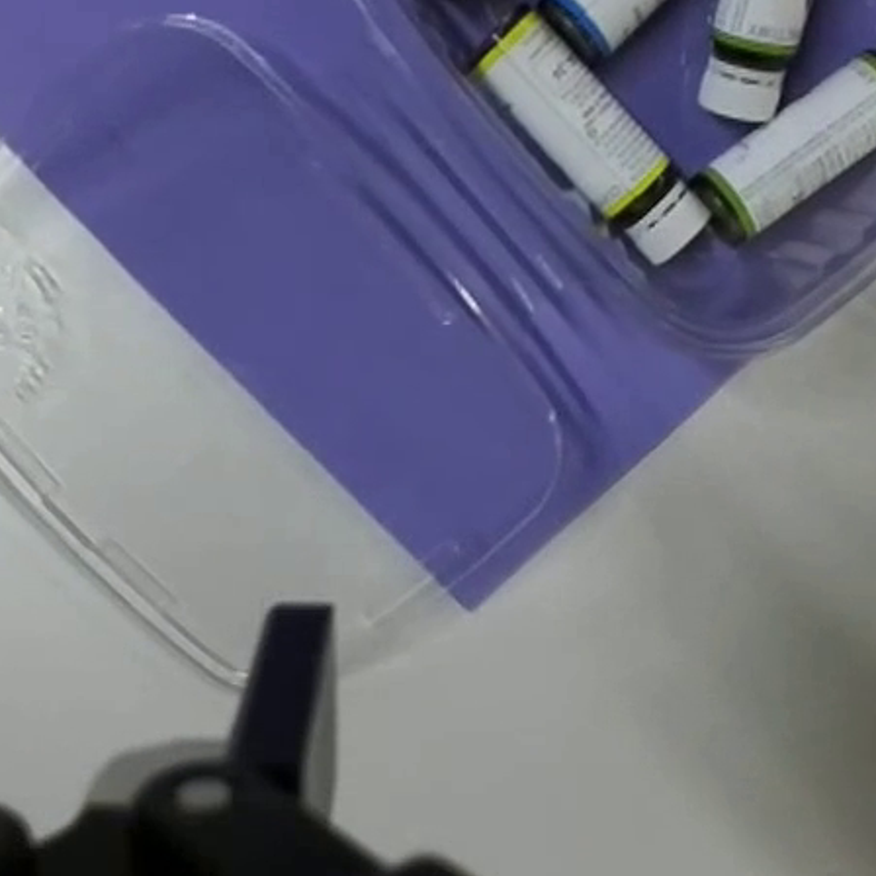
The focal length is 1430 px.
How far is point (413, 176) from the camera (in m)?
0.411
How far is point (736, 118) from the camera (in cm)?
41.0
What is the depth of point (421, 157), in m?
0.410
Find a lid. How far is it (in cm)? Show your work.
Pixel: (300, 444)
Opposite edges: (15, 132), (494, 581)
Size in the image = √((494 - 15)² + (581 - 132)²) = 657 px
Actual size ≈ 19.0 cm
Distance from the camera = focal length × actual size / size in the image = 1430 × 19.0 / 657 = 41.4 cm
